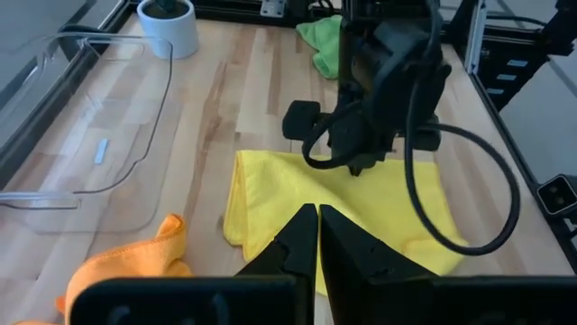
Which sits in front relative to the camera, pixel (215, 138) or pixel (78, 197)?
Pixel (78, 197).

Taking 30 centimetres as the threshold, is pixel (407, 211) beyond it from the camera?
Yes.

How far does the camera sit from pixel (504, 221) (centimeters)?
About 40 centimetres.

Which one is less deep in the scene, pixel (465, 27) or pixel (227, 140)?
Pixel (227, 140).

Give me the range from the camera to pixel (165, 90). Measure in centimeters.
About 49 centimetres.

Measure how far pixel (465, 27) and pixel (504, 221) are from each other. Measure in centimeters.
About 44 centimetres.

Distance between pixel (407, 211) and pixel (165, 90) please
Measure in centimeters.
About 43 centimetres.

